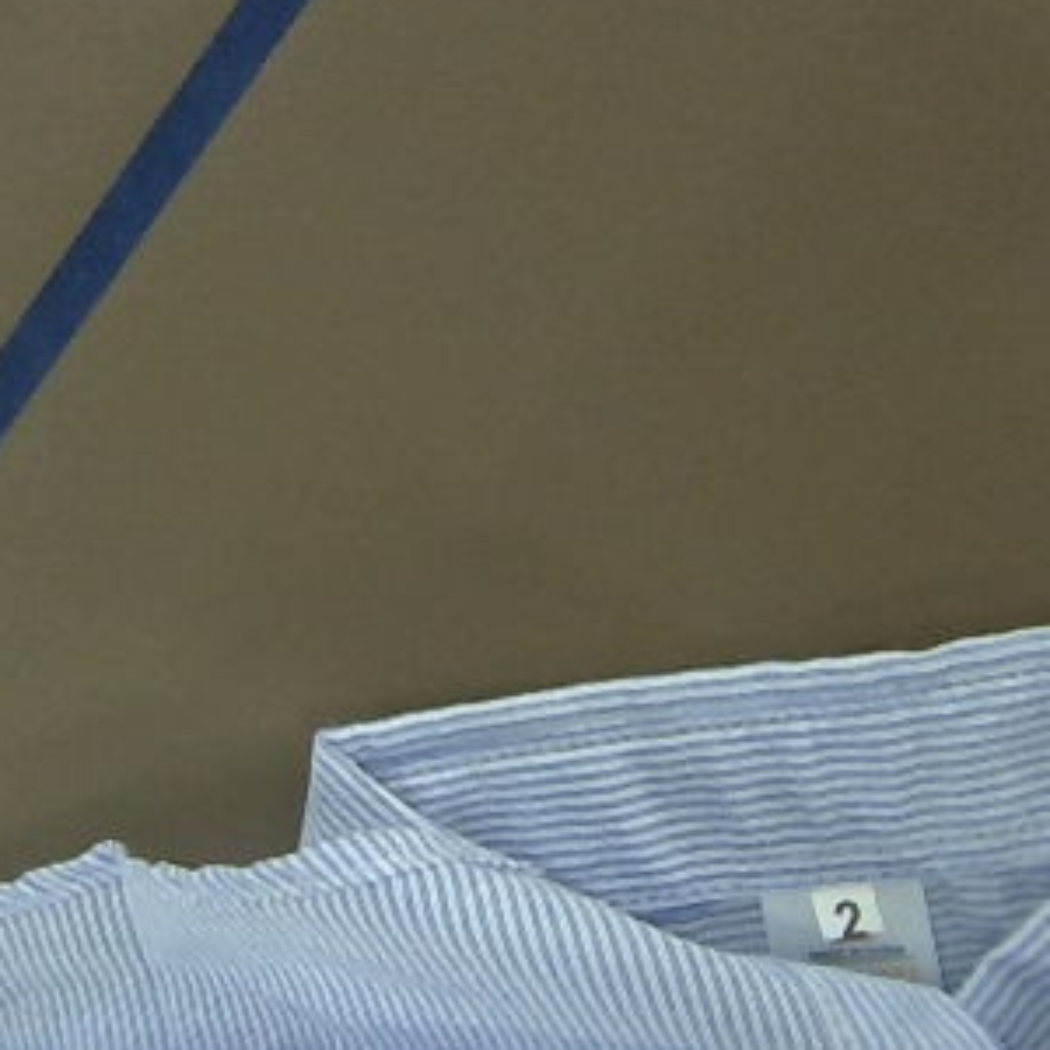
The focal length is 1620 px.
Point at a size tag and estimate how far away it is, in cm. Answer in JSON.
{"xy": [855, 925], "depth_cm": 26.2}
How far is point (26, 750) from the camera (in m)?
0.29
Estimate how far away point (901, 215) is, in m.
0.25
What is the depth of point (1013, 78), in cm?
24.5
